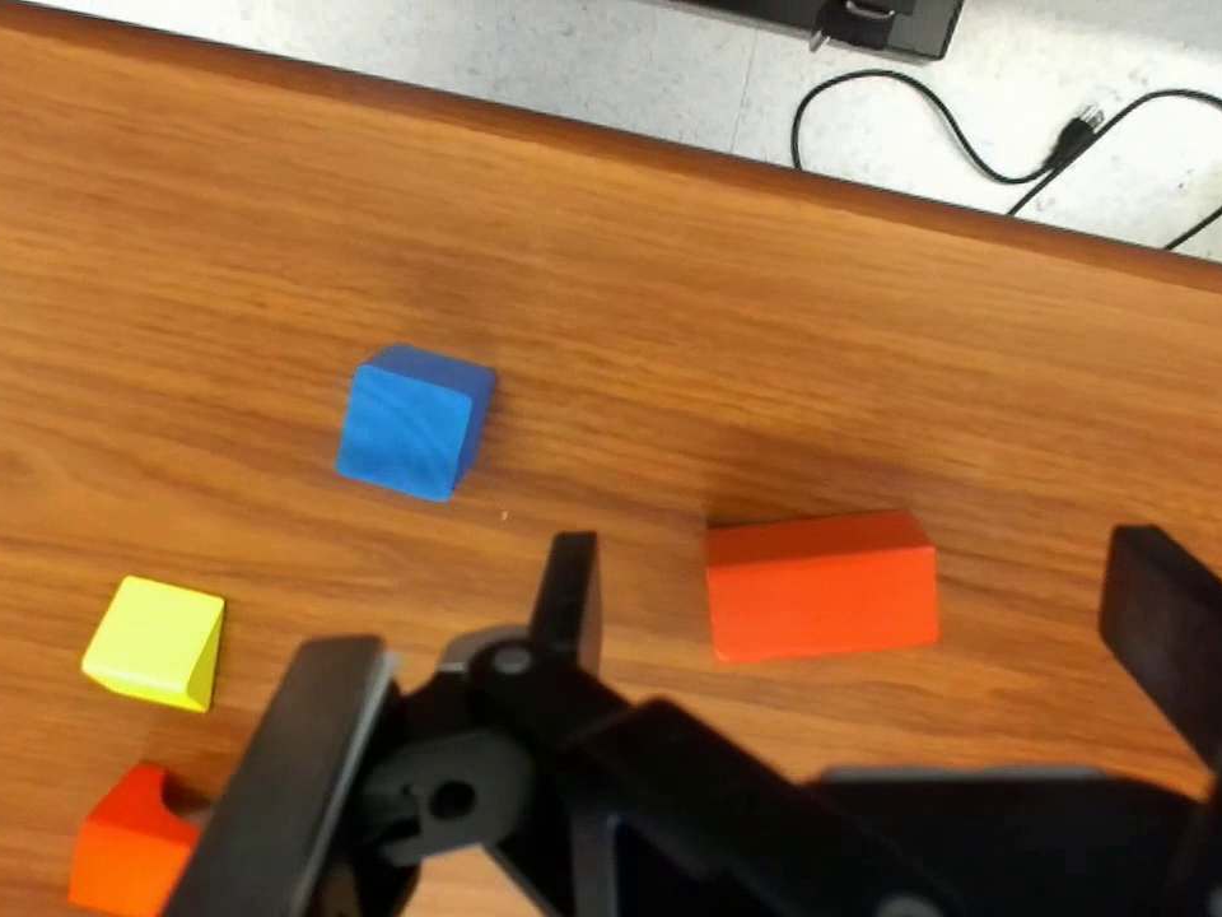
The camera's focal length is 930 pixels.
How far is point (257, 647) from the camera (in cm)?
28.2
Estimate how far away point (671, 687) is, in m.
0.283
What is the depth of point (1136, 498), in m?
0.263
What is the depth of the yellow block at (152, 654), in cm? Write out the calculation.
Real span ~ 3.2 cm
Endpoints: (142, 698), (170, 585)
Span in pixels = sqrt((170 - 142)**2 + (698 - 585)**2) = 116 px
Depth = focal length * real span / span in pixels = 930 * 3.2 / 116 = 25.7 cm
